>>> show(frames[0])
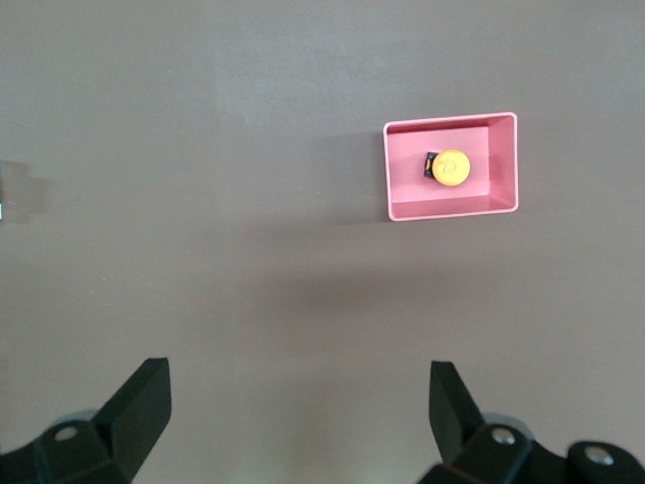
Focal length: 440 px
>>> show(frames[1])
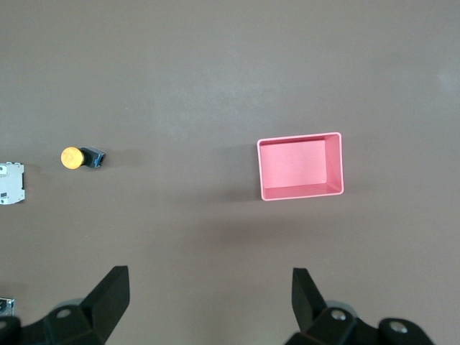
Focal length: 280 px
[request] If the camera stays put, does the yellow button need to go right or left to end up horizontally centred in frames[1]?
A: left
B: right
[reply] B
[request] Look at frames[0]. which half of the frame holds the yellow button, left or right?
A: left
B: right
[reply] B
